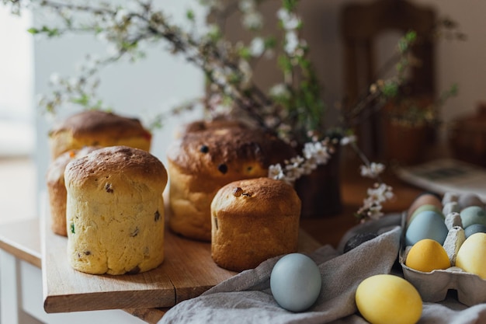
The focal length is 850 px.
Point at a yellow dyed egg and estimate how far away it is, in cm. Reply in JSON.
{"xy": [427, 256], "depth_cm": 81.3}
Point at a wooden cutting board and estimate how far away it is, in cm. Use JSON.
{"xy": [136, 287], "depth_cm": 84.2}
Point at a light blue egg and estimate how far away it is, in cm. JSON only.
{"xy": [296, 282], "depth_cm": 80.1}
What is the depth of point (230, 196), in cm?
89.1
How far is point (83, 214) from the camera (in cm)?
86.7
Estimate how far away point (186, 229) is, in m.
0.99
